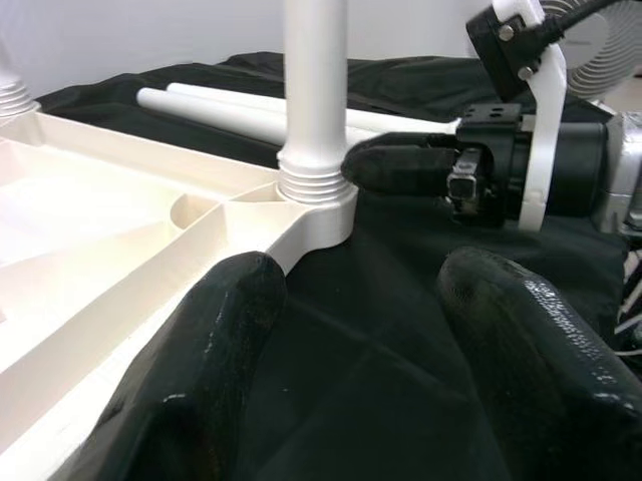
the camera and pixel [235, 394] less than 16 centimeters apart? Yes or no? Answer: Yes
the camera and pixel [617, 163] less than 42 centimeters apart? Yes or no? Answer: Yes
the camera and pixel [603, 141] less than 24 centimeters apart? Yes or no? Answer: Yes
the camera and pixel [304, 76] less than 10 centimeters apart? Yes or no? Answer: No
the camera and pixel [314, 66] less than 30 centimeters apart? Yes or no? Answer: Yes
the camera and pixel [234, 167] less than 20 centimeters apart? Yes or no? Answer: No
